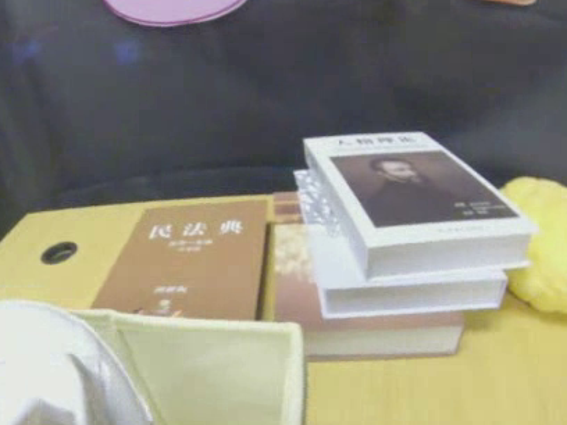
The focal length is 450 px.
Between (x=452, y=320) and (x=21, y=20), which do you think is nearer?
(x=452, y=320)

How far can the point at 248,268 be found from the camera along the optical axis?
0.459 metres

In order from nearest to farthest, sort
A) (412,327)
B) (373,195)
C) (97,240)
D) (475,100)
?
(412,327)
(373,195)
(97,240)
(475,100)

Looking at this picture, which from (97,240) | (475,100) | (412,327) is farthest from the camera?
(475,100)

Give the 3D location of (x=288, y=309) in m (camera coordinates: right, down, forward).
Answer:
(0.006, 0.096, 0.393)

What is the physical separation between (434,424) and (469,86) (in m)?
0.656

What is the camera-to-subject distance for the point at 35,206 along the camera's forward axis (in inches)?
36.66

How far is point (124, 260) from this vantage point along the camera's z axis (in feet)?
1.651

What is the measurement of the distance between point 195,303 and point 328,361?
139 millimetres

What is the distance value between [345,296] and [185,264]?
189mm

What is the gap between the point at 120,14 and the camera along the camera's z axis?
766mm

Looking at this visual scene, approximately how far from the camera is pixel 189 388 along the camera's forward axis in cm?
22.3

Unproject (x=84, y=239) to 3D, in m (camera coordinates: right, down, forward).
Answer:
(-0.289, 0.039, 0.622)

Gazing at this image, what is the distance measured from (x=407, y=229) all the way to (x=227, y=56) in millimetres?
575

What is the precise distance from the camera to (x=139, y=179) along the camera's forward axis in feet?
3.002

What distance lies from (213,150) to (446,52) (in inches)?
19.68

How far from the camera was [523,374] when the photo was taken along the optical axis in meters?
0.354

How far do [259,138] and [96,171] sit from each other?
35.3 cm

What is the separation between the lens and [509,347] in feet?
1.266

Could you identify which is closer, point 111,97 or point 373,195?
point 373,195

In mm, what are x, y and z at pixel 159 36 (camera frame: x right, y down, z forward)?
(-201, -391, 787)

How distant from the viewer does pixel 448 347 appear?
0.377m

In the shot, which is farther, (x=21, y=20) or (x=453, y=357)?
(x=21, y=20)
